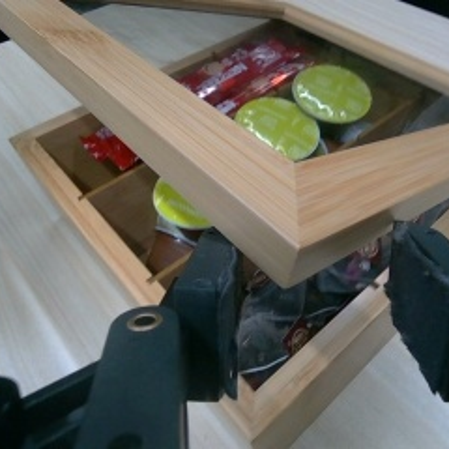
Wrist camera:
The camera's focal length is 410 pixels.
Input: the lid at pixel (x=333, y=98) how wide
I need it in cm.
Output: Something like 5.3 cm.
Input: From where this photo was taken, how far away is the lid at pixel (x=333, y=98)? I need it in cm.
Output: Its depth is about 26.7 cm.
